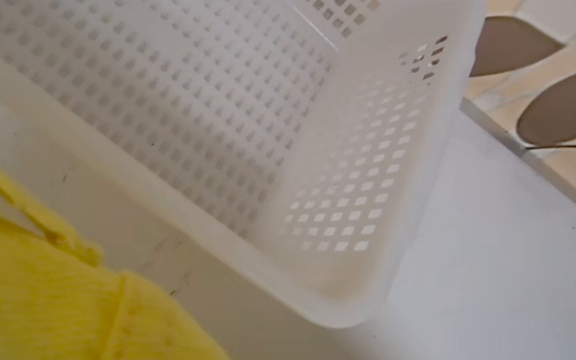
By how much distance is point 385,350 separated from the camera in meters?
0.358

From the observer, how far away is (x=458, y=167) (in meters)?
0.455

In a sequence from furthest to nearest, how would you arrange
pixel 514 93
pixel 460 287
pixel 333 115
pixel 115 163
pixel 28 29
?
pixel 514 93 → pixel 460 287 → pixel 333 115 → pixel 28 29 → pixel 115 163

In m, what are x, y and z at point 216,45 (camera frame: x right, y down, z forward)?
(-0.055, -0.092, 0.337)

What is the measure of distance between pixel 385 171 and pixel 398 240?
0.160 ft

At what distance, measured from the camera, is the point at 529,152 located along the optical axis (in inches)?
21.28

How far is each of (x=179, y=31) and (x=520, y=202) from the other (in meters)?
0.371

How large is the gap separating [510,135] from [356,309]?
0.381 metres

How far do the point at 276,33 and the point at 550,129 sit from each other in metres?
0.318

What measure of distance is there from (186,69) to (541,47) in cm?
31.2

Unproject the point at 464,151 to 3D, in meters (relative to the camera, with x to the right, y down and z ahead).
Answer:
(0.164, -0.023, 0.465)

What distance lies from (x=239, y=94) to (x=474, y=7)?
164 mm

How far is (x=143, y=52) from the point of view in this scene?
1.006ft

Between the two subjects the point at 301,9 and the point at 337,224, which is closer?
the point at 337,224

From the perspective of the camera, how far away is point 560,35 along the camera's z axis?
1.389 feet

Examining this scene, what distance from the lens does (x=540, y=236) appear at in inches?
19.49

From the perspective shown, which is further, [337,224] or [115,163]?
[337,224]

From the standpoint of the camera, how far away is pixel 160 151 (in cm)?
29.7

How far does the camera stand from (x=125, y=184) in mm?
183

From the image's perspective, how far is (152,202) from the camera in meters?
0.185

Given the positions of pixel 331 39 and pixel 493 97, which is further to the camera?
pixel 493 97

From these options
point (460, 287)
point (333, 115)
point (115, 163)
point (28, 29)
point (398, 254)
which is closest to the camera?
point (115, 163)

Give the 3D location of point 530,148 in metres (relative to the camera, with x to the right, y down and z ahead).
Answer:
(0.258, -0.029, 0.539)
